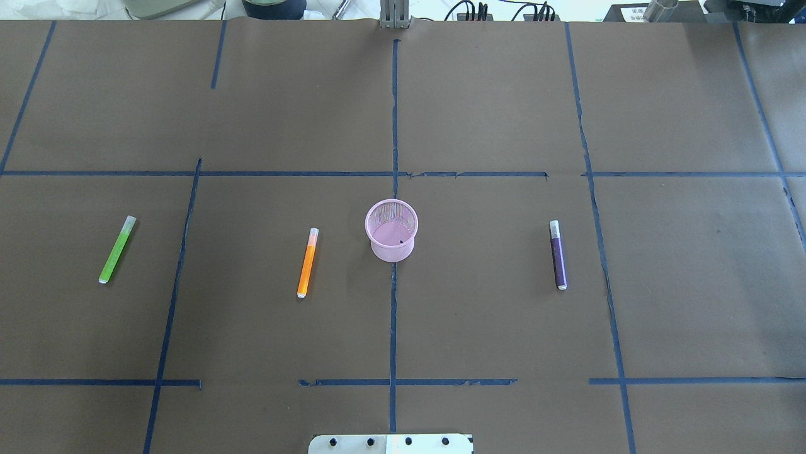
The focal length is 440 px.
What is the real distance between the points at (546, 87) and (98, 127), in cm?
96.8
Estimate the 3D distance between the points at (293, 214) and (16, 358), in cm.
52.9
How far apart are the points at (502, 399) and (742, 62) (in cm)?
93.9
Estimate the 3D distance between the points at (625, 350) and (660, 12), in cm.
83.2
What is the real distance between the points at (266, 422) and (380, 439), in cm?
19.2
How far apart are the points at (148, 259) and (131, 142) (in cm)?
27.0
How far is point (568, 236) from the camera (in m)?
0.854
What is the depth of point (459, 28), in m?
1.030
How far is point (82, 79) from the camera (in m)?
0.976
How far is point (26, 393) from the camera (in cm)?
73.7
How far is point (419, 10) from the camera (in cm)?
119.4
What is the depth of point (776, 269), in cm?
83.3
